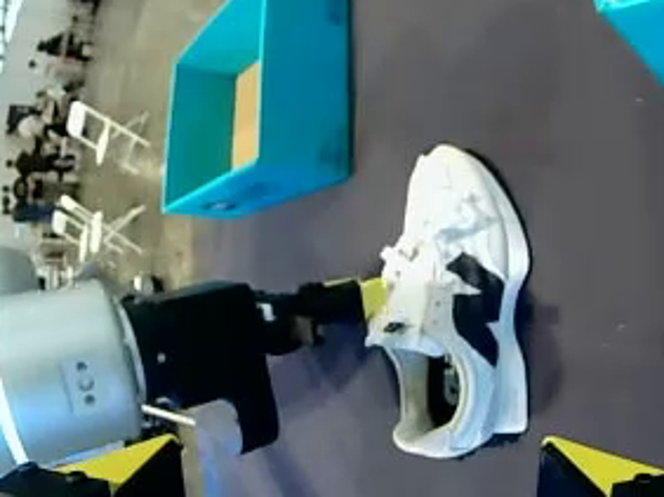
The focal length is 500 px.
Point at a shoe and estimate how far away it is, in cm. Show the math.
Position in the image: (457, 262)
Edge pixels: (445, 458), (449, 147)
Apparent size = sqrt((449 - 445)^2 + (458 - 147)^2) = 311 px
Physical size: about 28.0 cm
Distance = focal length * physical size / apparent size = 500 * 28.0 / 311 = 45.0 cm
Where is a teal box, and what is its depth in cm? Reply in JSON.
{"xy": [286, 17], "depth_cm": 58.6}
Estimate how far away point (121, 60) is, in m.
5.215
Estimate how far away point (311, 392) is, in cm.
70.1
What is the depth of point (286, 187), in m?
0.674
